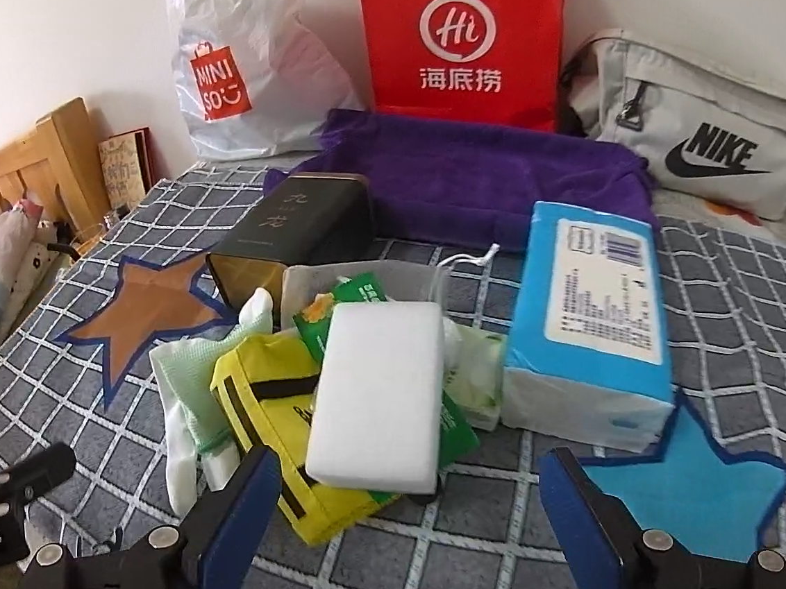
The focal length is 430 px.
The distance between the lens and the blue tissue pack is 19.3 centimetres.
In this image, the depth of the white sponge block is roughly 17.0 centimetres.
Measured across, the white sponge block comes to 5.4 centimetres.
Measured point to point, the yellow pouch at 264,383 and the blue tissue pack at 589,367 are 16.0 centimetres apart.
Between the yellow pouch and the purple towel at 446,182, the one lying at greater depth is the purple towel.
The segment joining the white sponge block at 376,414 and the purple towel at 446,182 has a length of 32.3 centimetres.
